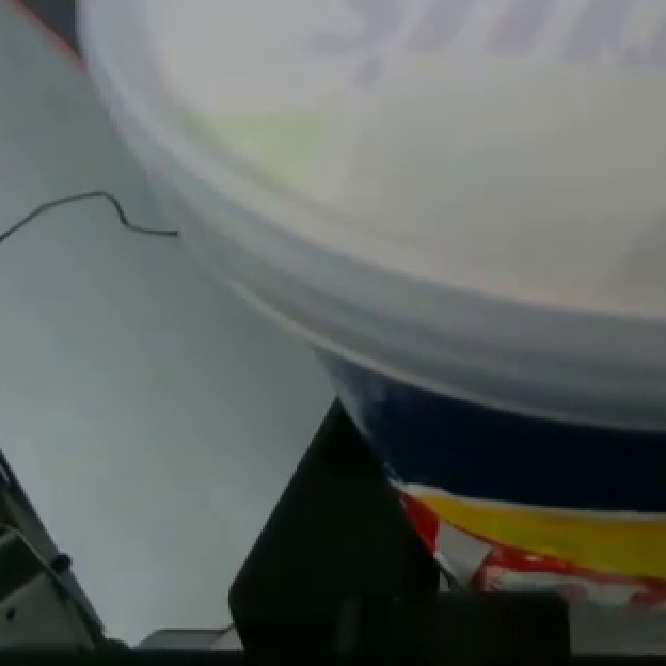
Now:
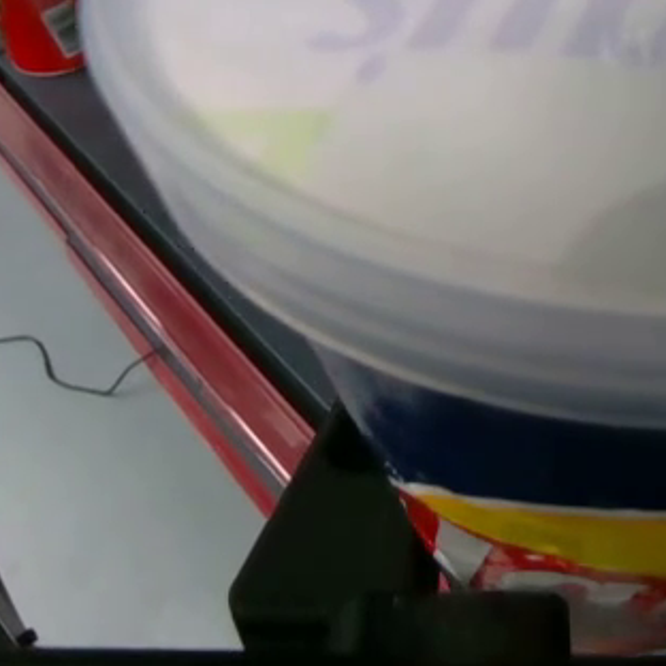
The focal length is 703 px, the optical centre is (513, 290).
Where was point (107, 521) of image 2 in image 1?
[184, 336]
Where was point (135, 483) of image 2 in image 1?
[204, 305]
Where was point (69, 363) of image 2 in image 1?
[136, 214]
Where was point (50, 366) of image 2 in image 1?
[122, 213]
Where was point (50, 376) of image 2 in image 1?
[123, 222]
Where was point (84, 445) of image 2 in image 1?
[157, 278]
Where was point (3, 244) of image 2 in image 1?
[66, 120]
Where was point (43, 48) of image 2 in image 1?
out of view
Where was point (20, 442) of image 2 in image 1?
[101, 280]
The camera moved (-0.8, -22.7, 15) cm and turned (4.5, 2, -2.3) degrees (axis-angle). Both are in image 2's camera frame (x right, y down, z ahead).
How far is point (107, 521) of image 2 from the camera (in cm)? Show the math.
Same point in image 1: (184, 336)
Lens distortion: small
With the camera's turn undone = (184, 336) rotated by (-4.5, -2, 2.3) degrees = (148, 379)
Disparity in y = 379 − 521 = -142 px
Pixels from centre = 379 − 290 = 89 px
Depth = (focal length × move down − pixels from centre × move ahead) ÷ disparity = (703 × (-22.7) − 89 × 15) ÷ (-142) = (-15958.1 − 1335) ÷ (-142) = -17293.1 ÷ (-142) = 121.8 cm
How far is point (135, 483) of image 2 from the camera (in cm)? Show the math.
Same point in image 1: (204, 305)
Lens distortion: small
With the camera's turn undone = (204, 305) rotated by (-4.5, -2, 2.3) degrees = (171, 348)
Disparity in y = 348 − 483 = -135 px
Pixels from centre = 348 − 290 = 58 px
Depth = (focal length × move down − pixels from centre × move ahead) ÷ disparity = (703 × (-22.7) − 58 × 15) ÷ (-135) = (-15958.1 − 870) ÷ (-135) = -16828.1 ÷ (-135) = 124.7 cm
